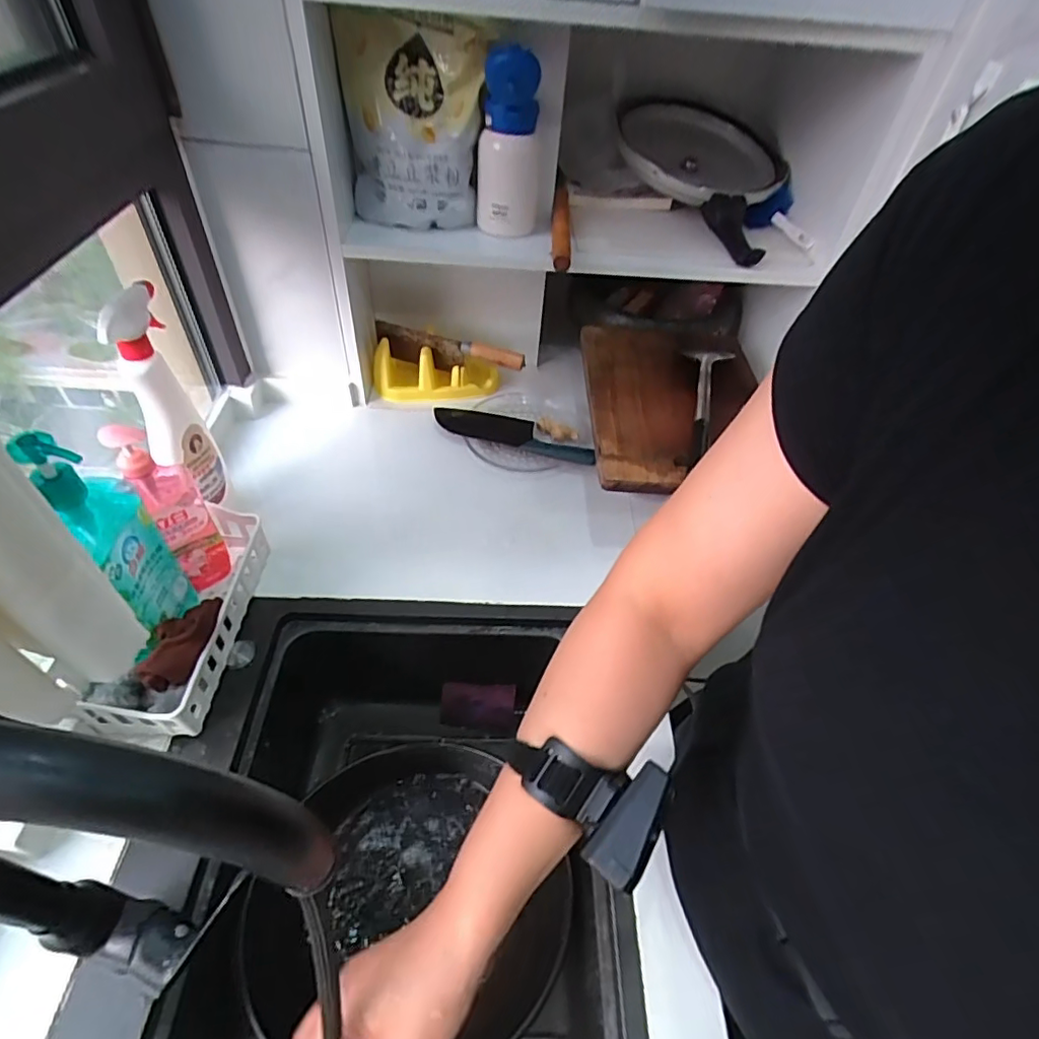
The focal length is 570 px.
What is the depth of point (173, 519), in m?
0.615
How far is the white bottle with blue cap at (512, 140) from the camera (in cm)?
77.6
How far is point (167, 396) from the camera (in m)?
0.650
